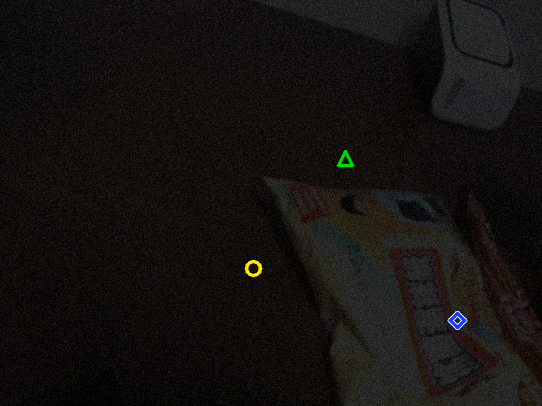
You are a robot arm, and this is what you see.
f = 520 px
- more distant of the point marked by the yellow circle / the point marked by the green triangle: point marked by the green triangle
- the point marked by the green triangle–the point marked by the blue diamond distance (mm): 172
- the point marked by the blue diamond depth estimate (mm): 269
